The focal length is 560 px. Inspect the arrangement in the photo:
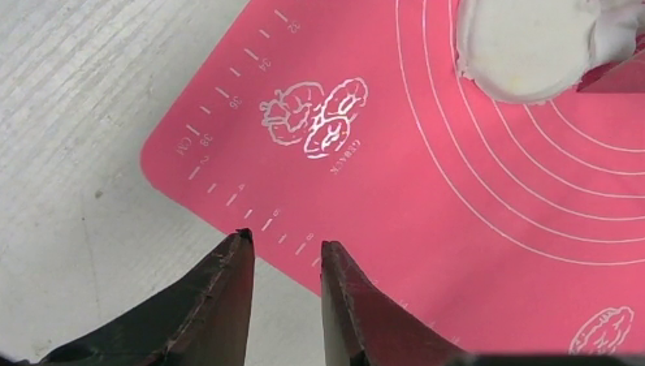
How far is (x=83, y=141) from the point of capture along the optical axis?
0.217m

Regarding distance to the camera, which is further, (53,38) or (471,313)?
(471,313)

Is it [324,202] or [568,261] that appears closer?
[324,202]

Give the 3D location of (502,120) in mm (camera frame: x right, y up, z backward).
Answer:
(82, 28, -259)

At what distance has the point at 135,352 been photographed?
0.245 feet

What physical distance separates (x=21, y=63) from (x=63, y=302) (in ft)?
0.321

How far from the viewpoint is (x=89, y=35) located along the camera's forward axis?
20.8cm

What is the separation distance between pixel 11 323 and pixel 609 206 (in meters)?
0.283

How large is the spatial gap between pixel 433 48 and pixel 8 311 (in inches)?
8.23

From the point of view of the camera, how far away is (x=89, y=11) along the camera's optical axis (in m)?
0.206

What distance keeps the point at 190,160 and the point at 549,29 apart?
0.162m

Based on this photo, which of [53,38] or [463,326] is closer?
[53,38]

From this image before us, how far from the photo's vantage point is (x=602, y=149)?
276mm

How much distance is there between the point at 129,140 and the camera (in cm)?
22.1

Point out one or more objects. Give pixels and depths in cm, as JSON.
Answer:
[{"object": "wrapper", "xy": [527, 24], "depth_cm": 24.0}]

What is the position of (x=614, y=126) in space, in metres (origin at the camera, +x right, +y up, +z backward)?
(0.141, 0.027, -0.275)

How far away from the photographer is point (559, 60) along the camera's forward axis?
0.248 m

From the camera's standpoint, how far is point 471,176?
26.2 cm
